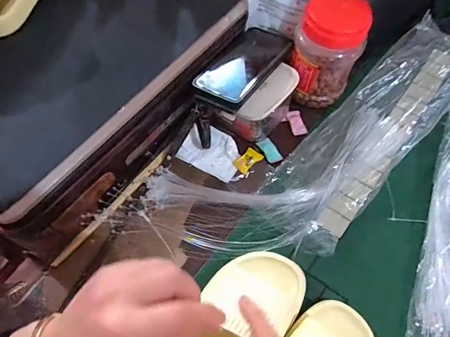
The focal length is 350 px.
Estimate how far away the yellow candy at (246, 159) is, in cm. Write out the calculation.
Edge pixels: (237, 171), (258, 151)
True size ≈ 4.0 cm
Size in pixels = sqrt((258 - 237)^2 + (171 - 151)^2) = 29 px
Depth = focal length * true size / size in pixels = 350 * 4.0 / 29 = 48.3 cm
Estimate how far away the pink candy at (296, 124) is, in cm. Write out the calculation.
Edge pixels: (291, 110), (301, 135)
True size ≈ 4.1 cm
Size in pixels = sqrt((301 - 291)^2 + (135 - 110)^2) = 27 px
Depth = focal length * true size / size in pixels = 350 * 4.1 / 27 = 53.1 cm
